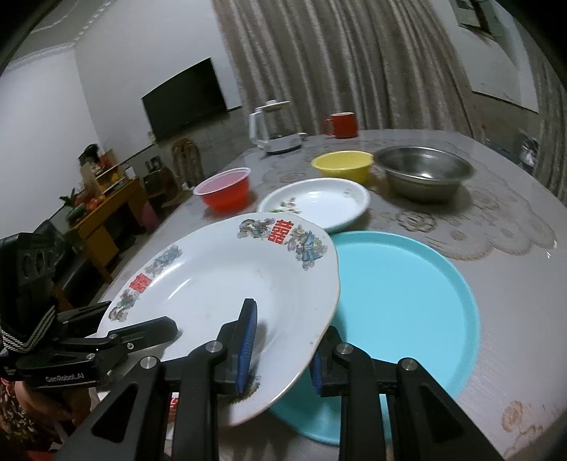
depth excess of the surface at <122, 138> over the surface at <213, 260> = 1.93 m
real distance the surface at <213, 260> to the surface at <122, 138> = 3.19 m
the surface at <229, 63> camera range = 1.44 m
camera proximity the surface at <187, 174> vs the surface at <450, 354> = The surface at <450, 354>
farther one between the surface at <220, 167> and the surface at <343, 372> = The surface at <220, 167>
the surface at <220, 167> ↔ the surface at <187, 174> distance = 0.40 m
